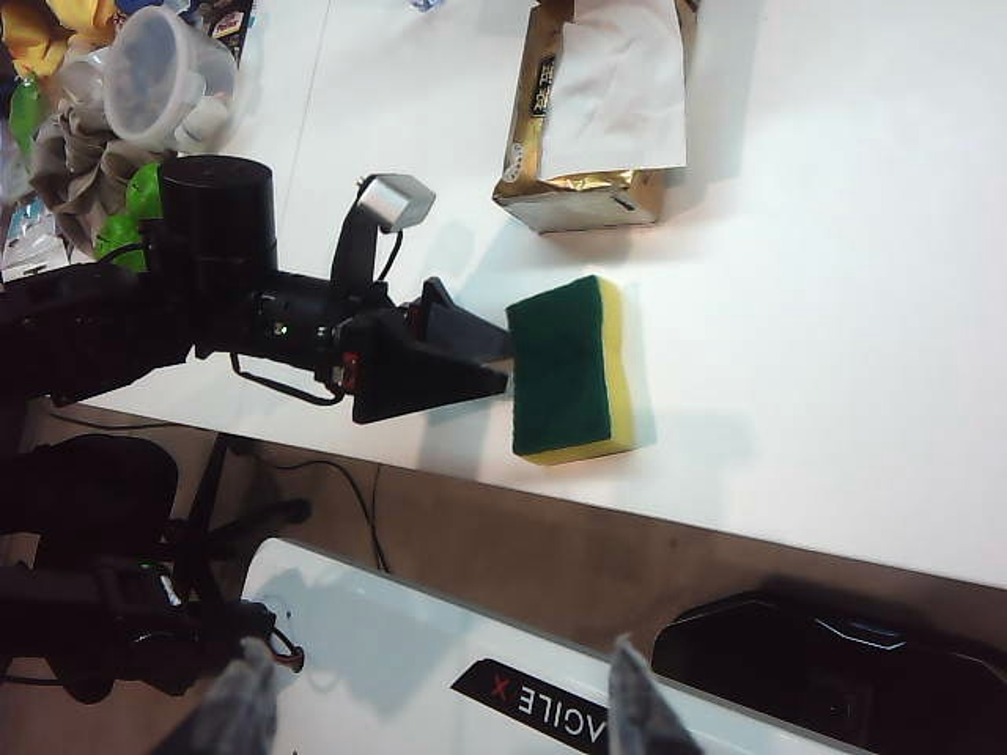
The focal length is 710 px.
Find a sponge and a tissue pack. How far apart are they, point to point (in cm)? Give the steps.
Sponge: pixel (571, 394), depth ≈ 42.4 cm
Tissue pack: pixel (603, 197), depth ≈ 42.1 cm
Gap across the image ≈ 11.7 cm
Depth gap = 42.4 - 42.1 = 0.3 cm
Total distance = sqrt(gap across the image^2 + depth gap^2) = sqrt(11.7^2 + 0.3^2) = 11.7 cm
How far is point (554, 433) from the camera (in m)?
0.423
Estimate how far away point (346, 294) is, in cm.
43.4
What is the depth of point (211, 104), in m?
0.858
